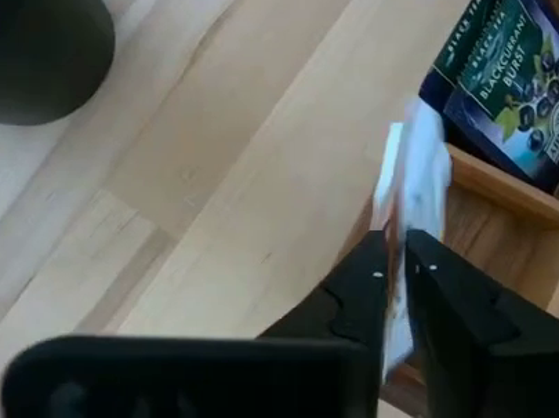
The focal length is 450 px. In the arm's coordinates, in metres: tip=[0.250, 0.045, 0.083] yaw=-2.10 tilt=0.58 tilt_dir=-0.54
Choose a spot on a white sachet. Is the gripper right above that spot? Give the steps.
White sachet: pixel (410, 191)
Where the gripper would land: (363, 264)
Offset right in the image ≈ 0.008 m
Offset up in the image ≈ 0.015 m
Image right, in the arm's axes = (cos(yaw), sin(yaw)) = (cos(-2.10), sin(-2.10)) = (-0.505, -0.863)
Image up, in the arm's axes = (-sin(yaw), cos(yaw)) = (0.863, -0.505)
Move = offset right * image right + offset up * image up = 0.008 * (-0.505, -0.863) + 0.015 * (0.863, -0.505) = (0.009, -0.014) m
Target = tip + move = (0.250, 0.045) + (0.009, -0.014) = (0.259, 0.031) m
Distance to move = sqrt(0.009^2 + (-0.014)^2) = 0.017 m
Lined up (within 0.02 m)? 0.017 < 0.02, so yes
